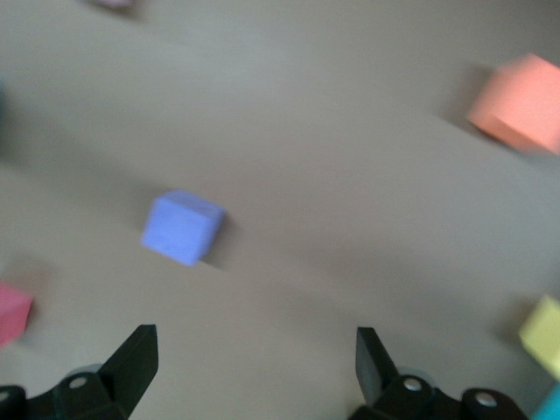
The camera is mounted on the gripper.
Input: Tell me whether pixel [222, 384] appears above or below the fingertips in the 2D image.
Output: below
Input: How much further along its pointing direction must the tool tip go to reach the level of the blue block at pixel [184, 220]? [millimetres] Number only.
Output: 208
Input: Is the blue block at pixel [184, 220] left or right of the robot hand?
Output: left
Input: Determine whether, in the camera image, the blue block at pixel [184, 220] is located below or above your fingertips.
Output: above
